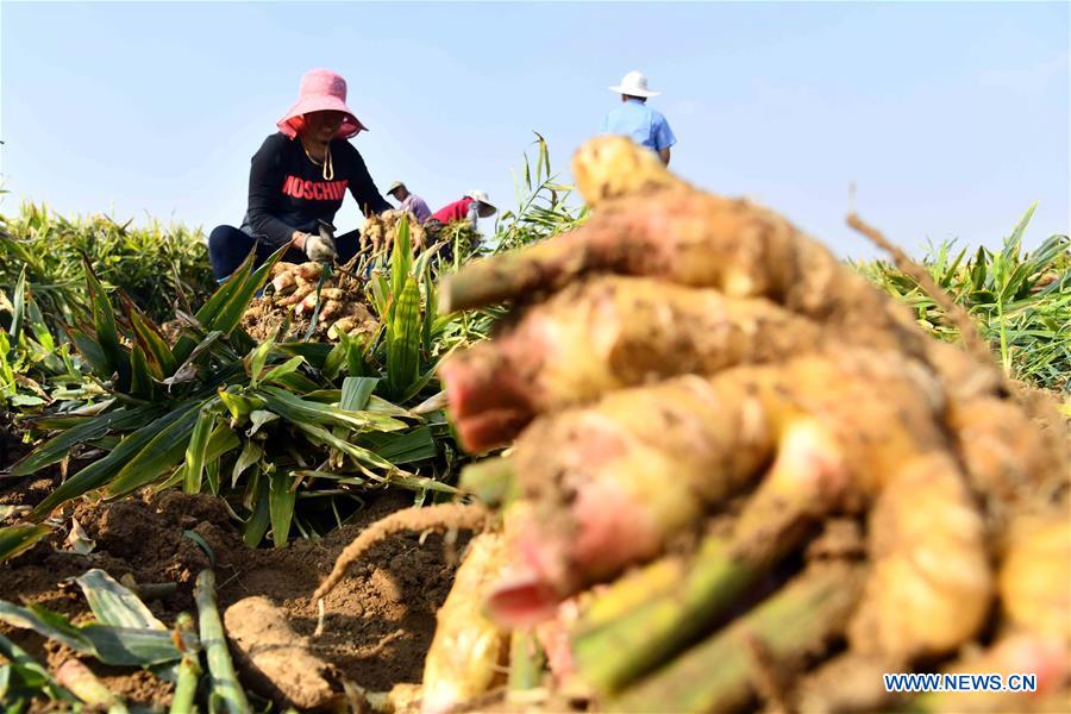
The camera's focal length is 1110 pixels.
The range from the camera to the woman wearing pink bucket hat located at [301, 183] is 4.25 m.
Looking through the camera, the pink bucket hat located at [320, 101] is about 4.14 m away.
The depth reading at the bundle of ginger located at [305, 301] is 3.46 m.
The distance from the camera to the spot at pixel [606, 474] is 1.45 m.
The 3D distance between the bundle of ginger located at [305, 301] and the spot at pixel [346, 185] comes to 1.05 m.
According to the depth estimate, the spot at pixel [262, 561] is 2.36 m from the camera.
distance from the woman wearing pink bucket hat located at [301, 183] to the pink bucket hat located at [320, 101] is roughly 0.32 m
